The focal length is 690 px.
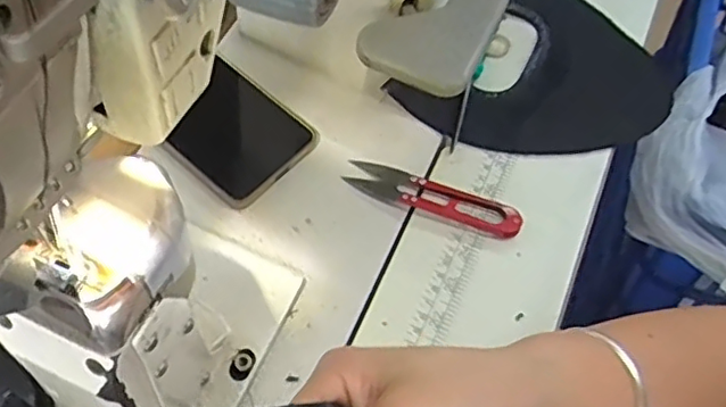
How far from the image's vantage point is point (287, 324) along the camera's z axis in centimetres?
40.9

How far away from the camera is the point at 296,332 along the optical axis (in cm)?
40.8

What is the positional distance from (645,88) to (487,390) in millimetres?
331

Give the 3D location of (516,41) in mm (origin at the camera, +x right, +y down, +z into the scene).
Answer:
(118, -125, 530)

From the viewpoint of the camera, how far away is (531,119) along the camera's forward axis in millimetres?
499

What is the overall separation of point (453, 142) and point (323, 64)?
10.7cm

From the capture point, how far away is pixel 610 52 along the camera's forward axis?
521mm

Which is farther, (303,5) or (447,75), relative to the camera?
(447,75)

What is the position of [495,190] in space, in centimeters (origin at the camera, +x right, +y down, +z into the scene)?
(8.8, -0.9, 45.4)

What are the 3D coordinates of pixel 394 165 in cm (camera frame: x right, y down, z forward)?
(2.1, -2.6, 46.7)

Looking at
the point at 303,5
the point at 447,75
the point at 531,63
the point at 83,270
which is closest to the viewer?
the point at 303,5

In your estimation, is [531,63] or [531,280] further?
[531,63]

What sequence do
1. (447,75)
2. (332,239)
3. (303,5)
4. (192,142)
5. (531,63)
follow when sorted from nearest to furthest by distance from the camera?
(303,5) < (447,75) < (332,239) < (531,63) < (192,142)

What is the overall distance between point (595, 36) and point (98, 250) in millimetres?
430

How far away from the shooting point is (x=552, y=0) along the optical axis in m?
0.55

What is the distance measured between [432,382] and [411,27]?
23.9 cm

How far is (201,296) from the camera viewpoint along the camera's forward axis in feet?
1.32

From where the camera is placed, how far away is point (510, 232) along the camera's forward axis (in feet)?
1.43

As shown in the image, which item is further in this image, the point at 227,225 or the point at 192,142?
the point at 192,142

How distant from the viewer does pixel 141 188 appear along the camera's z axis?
0.796 feet

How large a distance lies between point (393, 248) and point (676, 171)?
1.006 feet

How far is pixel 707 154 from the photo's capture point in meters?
0.63

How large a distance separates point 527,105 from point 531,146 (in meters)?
0.04
